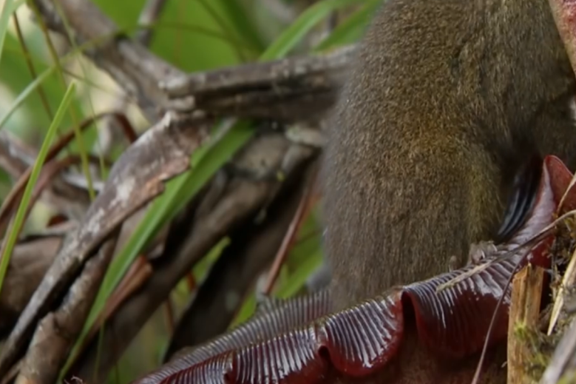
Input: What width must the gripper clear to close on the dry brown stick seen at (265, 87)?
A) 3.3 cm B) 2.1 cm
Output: B
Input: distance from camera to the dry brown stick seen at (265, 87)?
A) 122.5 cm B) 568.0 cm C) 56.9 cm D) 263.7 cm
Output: C
